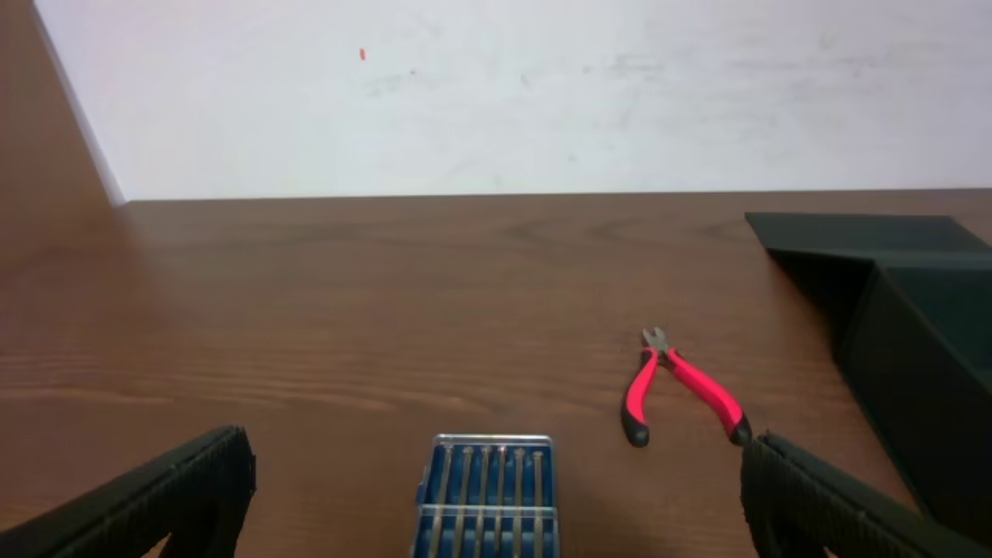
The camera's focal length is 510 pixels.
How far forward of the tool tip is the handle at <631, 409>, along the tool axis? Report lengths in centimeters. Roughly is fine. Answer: 17
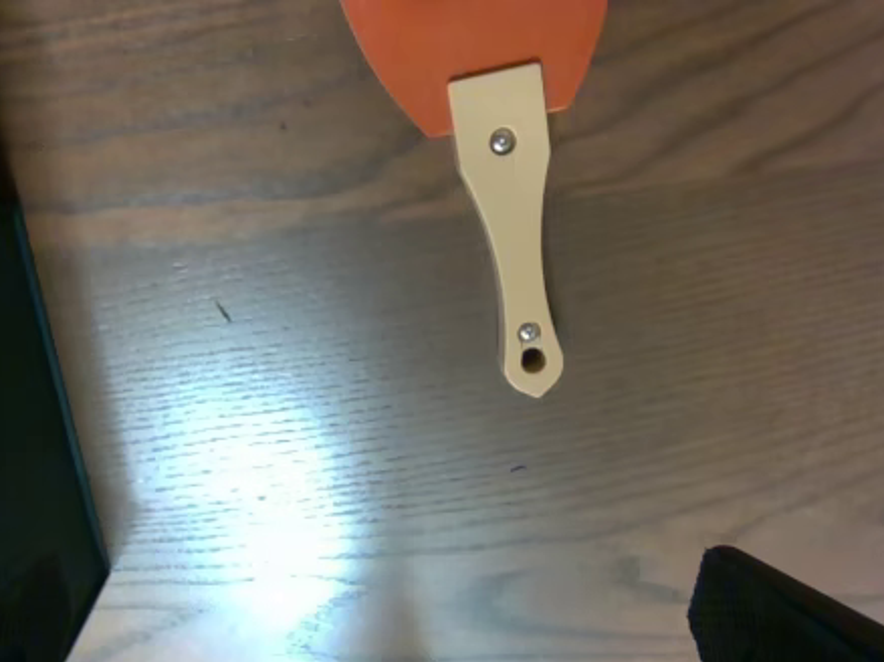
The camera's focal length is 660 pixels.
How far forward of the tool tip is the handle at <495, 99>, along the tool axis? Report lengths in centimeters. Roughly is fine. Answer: 18
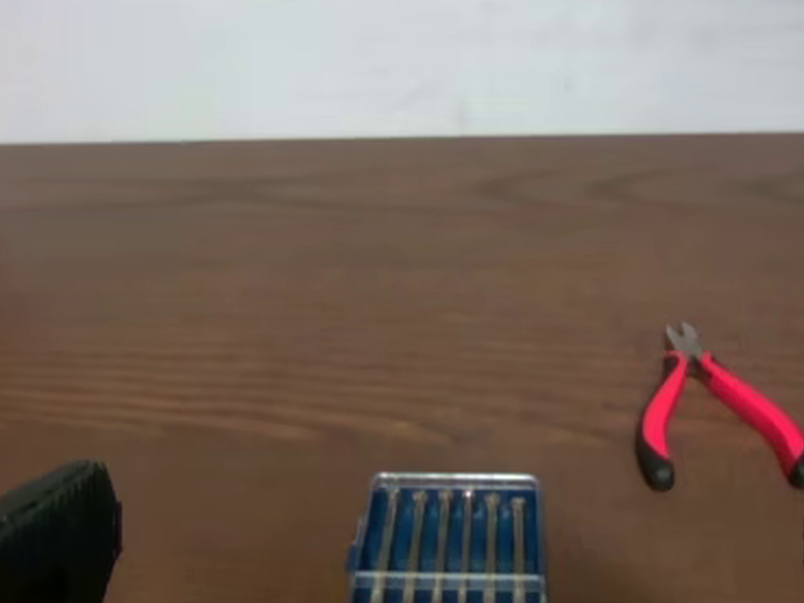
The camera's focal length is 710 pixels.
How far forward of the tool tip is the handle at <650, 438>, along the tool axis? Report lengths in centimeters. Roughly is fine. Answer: 17
